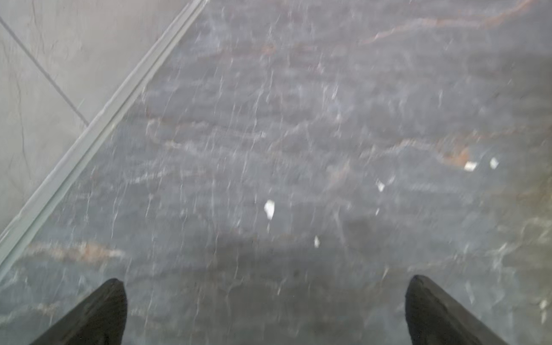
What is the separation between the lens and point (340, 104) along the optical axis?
22.5 cm

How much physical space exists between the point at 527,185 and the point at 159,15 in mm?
427

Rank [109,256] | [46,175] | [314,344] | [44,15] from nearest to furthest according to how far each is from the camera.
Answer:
1. [314,344]
2. [109,256]
3. [44,15]
4. [46,175]

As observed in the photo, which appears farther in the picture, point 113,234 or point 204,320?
point 113,234

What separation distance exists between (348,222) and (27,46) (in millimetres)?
298

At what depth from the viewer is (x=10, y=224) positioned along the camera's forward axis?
25.6 cm

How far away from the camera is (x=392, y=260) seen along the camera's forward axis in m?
0.165

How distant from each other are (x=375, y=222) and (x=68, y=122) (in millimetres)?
306

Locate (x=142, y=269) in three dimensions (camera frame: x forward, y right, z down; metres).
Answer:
(0.175, -0.079, 0.052)

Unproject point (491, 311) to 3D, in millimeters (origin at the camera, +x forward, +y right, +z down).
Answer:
(149, 103, 61)

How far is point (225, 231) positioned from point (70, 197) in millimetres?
121

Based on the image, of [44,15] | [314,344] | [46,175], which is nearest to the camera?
[314,344]

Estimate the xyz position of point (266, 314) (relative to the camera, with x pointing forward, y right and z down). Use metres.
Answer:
(0.158, -0.005, 0.067)

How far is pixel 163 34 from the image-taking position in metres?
0.389

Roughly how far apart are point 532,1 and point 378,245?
11.40 inches

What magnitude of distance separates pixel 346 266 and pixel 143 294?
11.4cm

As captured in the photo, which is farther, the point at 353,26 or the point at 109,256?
the point at 353,26

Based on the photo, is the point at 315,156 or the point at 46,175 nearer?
the point at 315,156

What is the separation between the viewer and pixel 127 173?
0.212 m

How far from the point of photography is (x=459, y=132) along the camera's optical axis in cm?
20.1

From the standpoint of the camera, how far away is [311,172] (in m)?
0.197

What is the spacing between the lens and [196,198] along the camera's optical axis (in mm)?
196

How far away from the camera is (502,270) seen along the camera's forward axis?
157 millimetres
